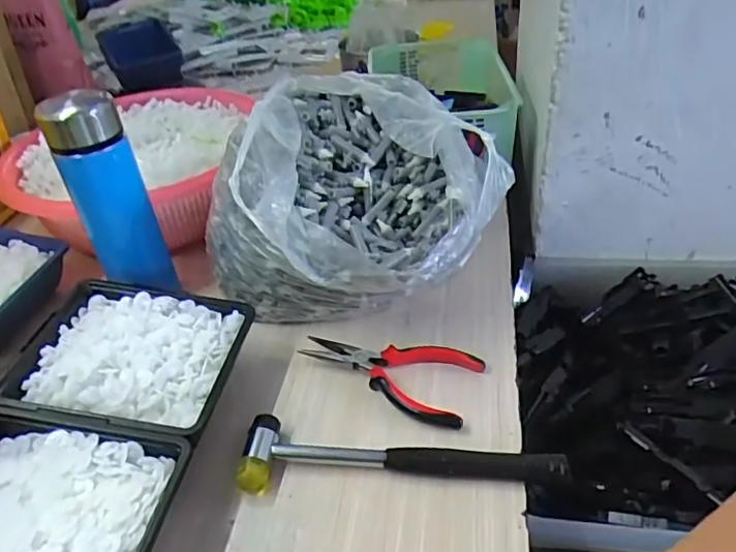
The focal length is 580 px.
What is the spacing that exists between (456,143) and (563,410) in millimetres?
293

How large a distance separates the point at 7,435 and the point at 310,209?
28.1cm

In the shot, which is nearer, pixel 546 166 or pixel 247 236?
pixel 247 236

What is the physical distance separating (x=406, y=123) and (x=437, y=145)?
5.0 cm

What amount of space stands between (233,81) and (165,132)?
51.8cm

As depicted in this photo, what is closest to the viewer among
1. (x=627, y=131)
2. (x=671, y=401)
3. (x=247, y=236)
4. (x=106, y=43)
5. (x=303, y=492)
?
(x=303, y=492)

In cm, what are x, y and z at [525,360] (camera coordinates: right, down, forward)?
(17.2, 9.2, 63.3)

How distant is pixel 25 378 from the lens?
1.476ft

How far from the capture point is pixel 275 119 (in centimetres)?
53.5

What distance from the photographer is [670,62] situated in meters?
0.58

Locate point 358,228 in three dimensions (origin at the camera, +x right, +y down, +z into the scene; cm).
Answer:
(-0.9, -4.2, 52.3)

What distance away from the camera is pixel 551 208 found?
2.308ft

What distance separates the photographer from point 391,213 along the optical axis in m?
0.54

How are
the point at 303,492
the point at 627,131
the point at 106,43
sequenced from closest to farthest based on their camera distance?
the point at 303,492 → the point at 627,131 → the point at 106,43

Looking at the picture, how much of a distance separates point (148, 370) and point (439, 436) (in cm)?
23.5

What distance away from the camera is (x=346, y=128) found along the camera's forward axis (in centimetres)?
58.2

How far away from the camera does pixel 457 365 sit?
1.691 ft

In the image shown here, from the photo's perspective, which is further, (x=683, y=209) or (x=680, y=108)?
(x=683, y=209)

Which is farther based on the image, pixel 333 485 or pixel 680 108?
pixel 680 108

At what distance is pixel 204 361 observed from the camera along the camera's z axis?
477mm

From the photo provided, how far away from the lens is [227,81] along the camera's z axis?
123.3 cm

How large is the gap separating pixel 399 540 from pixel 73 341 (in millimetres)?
301

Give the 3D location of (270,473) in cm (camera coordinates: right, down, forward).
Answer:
(-7.3, 14.8, 43.5)
